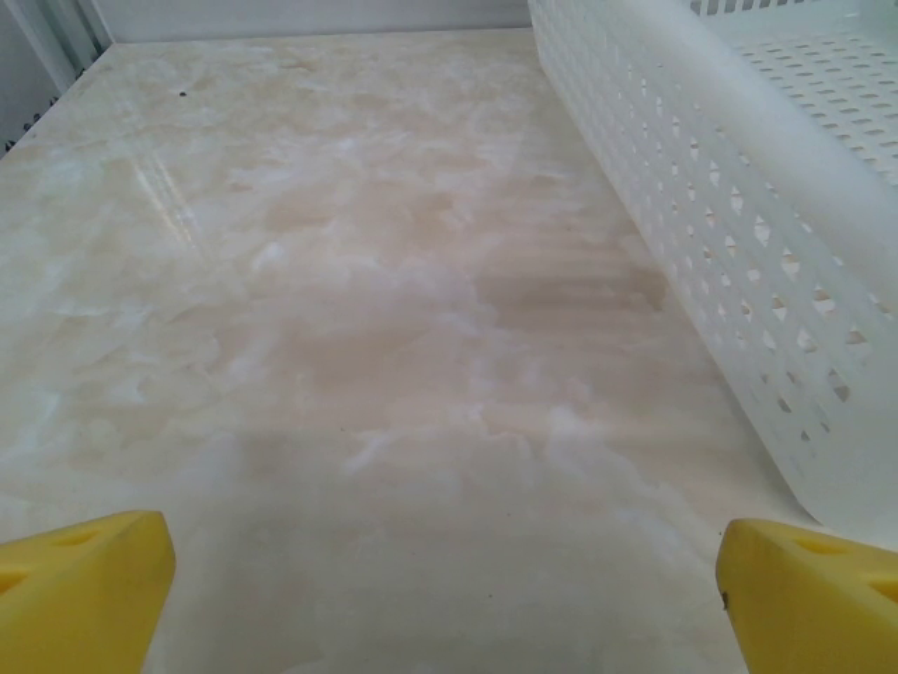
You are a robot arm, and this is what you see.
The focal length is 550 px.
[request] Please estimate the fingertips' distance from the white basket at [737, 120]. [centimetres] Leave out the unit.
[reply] 8.8
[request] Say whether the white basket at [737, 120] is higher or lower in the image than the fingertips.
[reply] higher
